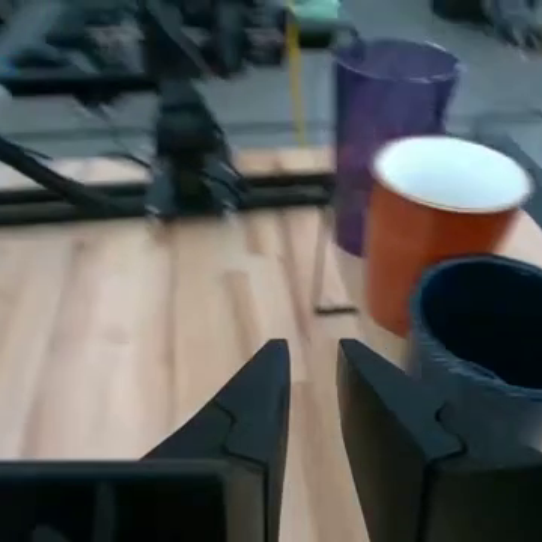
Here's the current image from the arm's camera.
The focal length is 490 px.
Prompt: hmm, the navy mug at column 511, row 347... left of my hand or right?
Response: right

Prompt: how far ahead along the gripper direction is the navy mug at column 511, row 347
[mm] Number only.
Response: 174

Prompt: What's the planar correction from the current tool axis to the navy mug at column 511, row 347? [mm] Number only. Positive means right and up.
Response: (138, -94)

